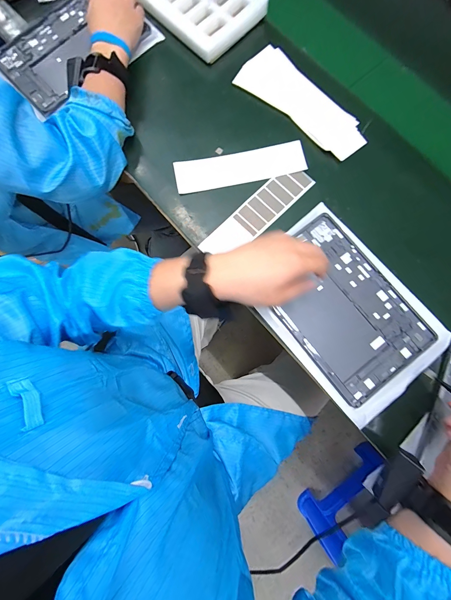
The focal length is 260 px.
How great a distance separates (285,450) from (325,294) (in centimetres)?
33.8

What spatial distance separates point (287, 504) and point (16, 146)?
4.323 feet

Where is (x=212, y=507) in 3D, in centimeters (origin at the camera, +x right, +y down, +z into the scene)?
(-1.3, 20.3, 25.5)

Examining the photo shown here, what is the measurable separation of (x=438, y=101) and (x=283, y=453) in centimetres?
72.2

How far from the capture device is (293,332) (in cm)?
39.6

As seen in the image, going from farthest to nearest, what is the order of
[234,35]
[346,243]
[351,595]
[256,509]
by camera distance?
[256,509] > [234,35] > [346,243] > [351,595]

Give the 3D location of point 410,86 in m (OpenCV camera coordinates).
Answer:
(0.340, -0.391, 0.478)

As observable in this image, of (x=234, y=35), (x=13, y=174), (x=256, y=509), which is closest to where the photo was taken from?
(x=13, y=174)

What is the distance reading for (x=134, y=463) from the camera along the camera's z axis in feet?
0.71

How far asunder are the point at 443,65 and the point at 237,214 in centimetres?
61.2

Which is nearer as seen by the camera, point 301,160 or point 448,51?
point 301,160

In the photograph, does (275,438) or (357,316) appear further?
(275,438)

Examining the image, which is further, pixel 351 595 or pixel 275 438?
pixel 275 438

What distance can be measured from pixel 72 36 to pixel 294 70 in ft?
1.38

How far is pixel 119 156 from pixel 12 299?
28.8cm

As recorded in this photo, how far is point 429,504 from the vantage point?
0.30 meters

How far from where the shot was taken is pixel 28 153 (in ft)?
1.08

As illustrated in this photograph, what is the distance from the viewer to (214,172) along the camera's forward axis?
443mm

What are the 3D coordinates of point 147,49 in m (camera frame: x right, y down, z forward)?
(-0.148, -0.474, 0.492)

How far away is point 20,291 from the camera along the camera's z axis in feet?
0.88

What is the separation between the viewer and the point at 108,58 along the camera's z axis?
41.1cm

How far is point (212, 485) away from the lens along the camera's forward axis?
10.94 inches

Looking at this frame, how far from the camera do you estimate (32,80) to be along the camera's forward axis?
482 millimetres
